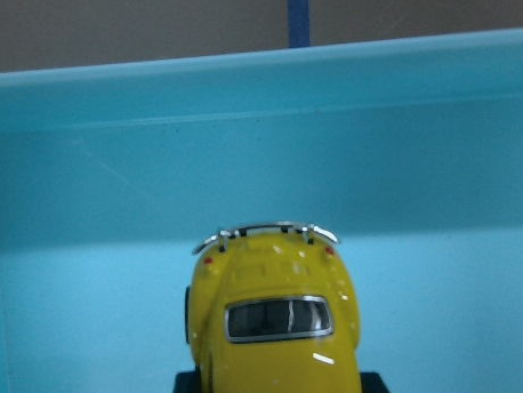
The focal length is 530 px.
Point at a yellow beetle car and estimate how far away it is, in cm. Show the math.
Location: (273, 322)
Edge pixels: (193, 356), (354, 352)
Apparent span = sqrt((354 - 193)^2 + (356 - 352)^2) = 161 px
Real span ≈ 4.3 cm
Depth = focal length * real span / apparent span = 530 * 4.3 / 161 = 14.2 cm
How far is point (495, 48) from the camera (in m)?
0.153
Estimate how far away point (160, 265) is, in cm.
26.7
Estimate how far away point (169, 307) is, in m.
0.270
